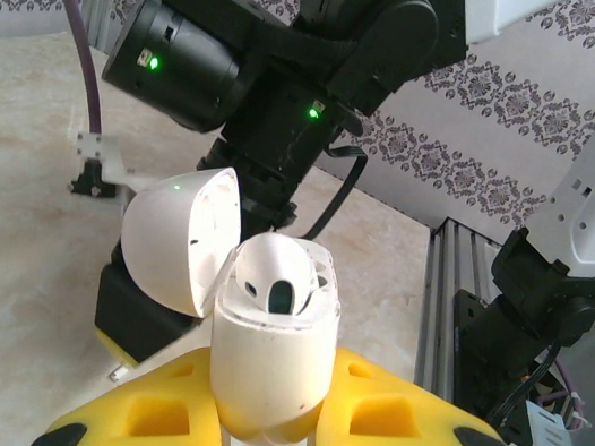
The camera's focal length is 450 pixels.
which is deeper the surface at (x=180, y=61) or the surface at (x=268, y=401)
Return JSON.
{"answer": "surface at (x=180, y=61)"}
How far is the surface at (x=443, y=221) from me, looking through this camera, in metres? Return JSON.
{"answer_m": 0.769}
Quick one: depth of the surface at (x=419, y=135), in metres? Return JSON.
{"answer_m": 0.723}
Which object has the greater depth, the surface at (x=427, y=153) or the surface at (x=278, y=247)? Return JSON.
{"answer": "surface at (x=427, y=153)"}
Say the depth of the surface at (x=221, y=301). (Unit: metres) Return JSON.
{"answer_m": 0.068}
